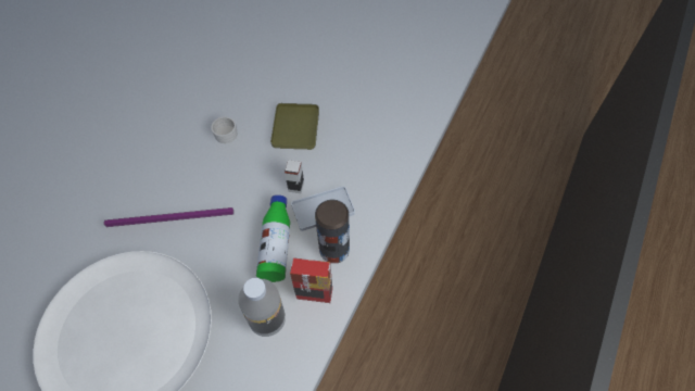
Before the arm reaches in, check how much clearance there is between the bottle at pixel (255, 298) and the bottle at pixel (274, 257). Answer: roughly 33mm
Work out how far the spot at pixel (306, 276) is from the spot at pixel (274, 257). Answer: roughly 101mm
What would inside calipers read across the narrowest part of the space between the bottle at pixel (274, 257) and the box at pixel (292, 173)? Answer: roughly 29mm
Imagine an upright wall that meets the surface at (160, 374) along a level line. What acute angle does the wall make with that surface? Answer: roughly 90 deg
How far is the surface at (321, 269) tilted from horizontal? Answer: roughly 1 deg
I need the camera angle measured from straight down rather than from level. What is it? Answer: roughly 31 deg
